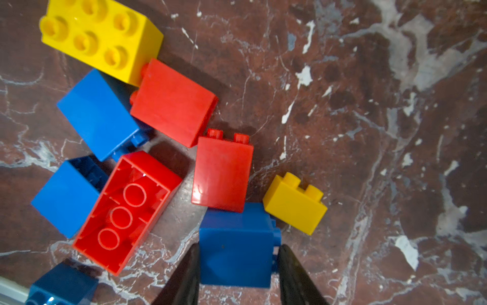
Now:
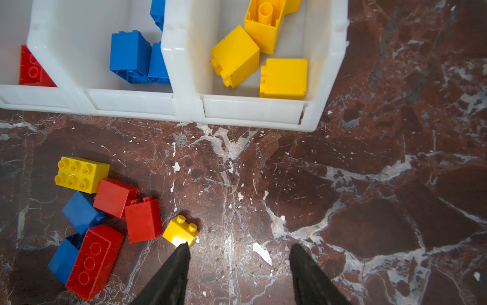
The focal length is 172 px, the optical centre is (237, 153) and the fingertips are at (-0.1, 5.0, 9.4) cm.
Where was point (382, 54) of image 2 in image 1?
out of view
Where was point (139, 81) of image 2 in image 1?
out of view
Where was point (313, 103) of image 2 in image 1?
out of view
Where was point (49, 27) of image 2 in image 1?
out of view
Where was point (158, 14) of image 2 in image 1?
out of view
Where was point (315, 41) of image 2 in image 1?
out of view
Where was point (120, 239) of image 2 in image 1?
[178, 185]
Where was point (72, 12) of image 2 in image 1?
out of view
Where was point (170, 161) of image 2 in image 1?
[294, 62]
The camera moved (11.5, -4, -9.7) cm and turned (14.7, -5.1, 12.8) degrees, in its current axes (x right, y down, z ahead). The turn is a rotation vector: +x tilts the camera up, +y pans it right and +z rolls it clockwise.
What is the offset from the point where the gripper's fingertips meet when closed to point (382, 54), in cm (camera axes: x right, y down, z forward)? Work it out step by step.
Same point in image 1: out of view, so can't triangulate
Depth ≈ 18.5 cm
Right of the camera ≈ 15.6 cm
Down from the camera ≈ -9.9 cm
From the fingertips = (right, down, depth) - fingertips = (15.6, -9.9, 18.5) - (-0.1, 5.0, 9.4) = (15.7, -14.9, 9.1) cm
Between the fingers? no
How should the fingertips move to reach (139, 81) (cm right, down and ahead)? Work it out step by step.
Same point in image 1: out of view, so can't triangulate
Depth ≈ 20.9 cm
Right of the camera ≈ -12.0 cm
Down from the camera ≈ -8.2 cm
From the fingertips = (right, down, depth) - fingertips = (-12.0, -8.2, 20.9) - (-0.1, 5.0, 9.4) = (-11.9, -13.2, 11.5) cm
Between the fingers? no
